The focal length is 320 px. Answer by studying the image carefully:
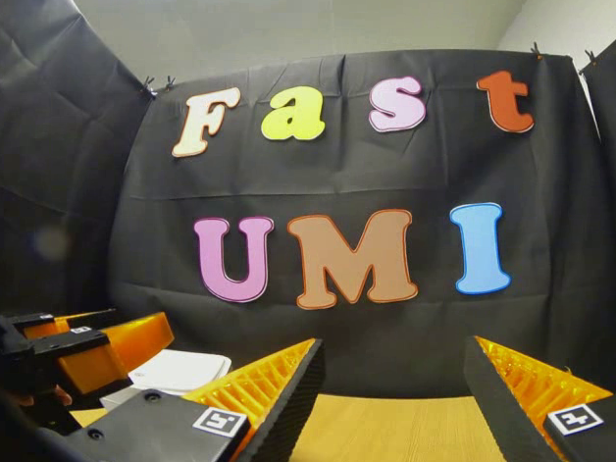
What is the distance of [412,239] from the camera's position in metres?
0.880

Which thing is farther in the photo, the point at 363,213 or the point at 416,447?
the point at 363,213

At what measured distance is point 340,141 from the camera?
103.5 cm

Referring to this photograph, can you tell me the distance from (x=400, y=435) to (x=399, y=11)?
9.788 ft

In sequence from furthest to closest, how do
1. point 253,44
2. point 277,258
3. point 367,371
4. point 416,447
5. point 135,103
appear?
point 253,44
point 135,103
point 277,258
point 367,371
point 416,447

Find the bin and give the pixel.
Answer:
[179,372]

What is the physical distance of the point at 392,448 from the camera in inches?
20.57

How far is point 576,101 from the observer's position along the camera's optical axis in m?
0.818

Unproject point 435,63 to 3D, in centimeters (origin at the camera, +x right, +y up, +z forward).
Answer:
(46.3, 76.4, 104.8)

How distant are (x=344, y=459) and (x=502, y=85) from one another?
1418 millimetres

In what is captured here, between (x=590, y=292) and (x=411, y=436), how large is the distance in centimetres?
70.8

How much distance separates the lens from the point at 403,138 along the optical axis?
0.974m

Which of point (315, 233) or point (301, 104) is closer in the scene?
point (315, 233)

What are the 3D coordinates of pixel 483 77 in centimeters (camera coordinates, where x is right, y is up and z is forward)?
(63.1, 67.7, 96.9)

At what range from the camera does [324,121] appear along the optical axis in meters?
1.071

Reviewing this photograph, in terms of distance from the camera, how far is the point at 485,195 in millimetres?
852

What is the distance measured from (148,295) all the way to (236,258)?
427 mm

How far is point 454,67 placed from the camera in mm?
1021
